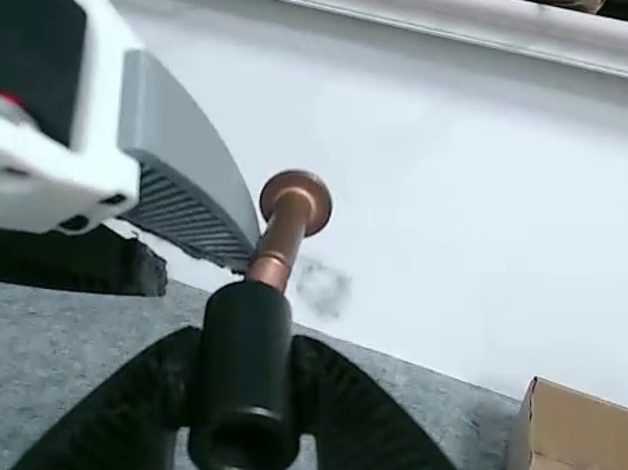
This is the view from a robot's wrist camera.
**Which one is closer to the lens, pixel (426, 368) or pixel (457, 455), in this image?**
Comparing pixel (426, 368) with pixel (457, 455), the nearer to the camera is pixel (457, 455).

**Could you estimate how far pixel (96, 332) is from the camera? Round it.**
Looking through the camera, pixel (96, 332) is about 42 cm away.

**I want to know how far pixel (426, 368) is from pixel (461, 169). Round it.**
The direct distance between pixel (426, 368) and pixel (461, 169) works out to 16 cm.

